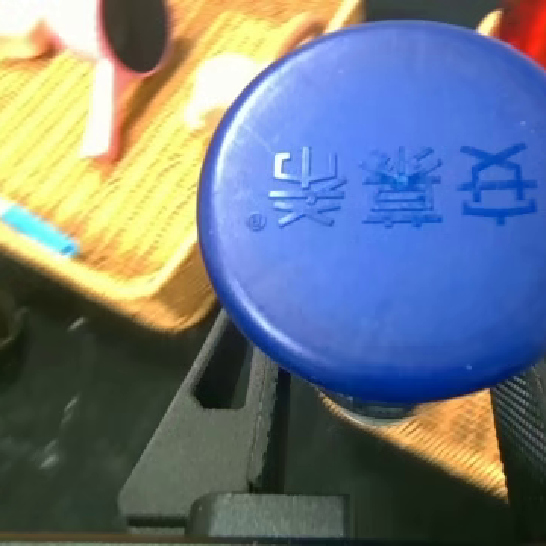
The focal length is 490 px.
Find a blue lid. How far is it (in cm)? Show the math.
Pixel: (405, 196)
Opposite edges: (333, 33), (475, 388)
Apparent size = √((475 − 333)² + (388 − 33)²) = 382 px
Actual size ≈ 5.6 cm
Depth = focal length × actual size / apparent size = 490 × 5.6 / 382 = 7.2 cm
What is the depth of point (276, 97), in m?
0.072
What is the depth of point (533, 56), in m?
0.302
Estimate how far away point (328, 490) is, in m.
0.295
